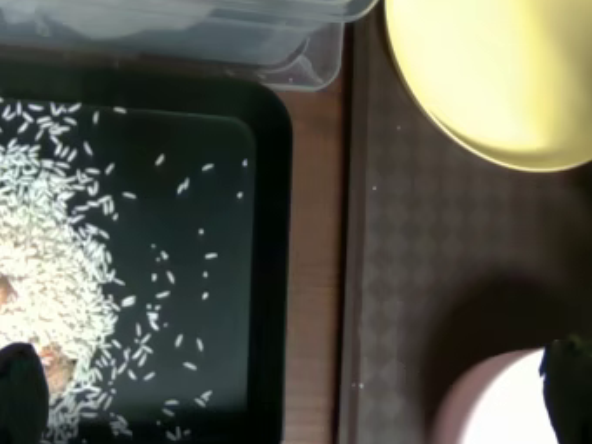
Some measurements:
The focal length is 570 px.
In this picture, the black tray at 206,122 is left of the gripper or right? -> Left.
How far ahead along the tool axis is the black tray at 206,122 from the TCP? -> 214 mm.
